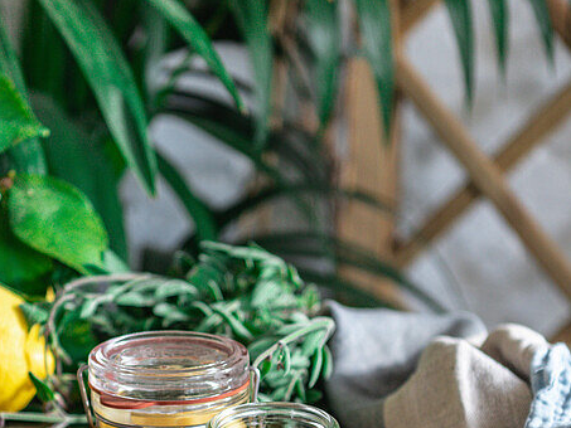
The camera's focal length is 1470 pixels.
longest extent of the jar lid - 9 cm
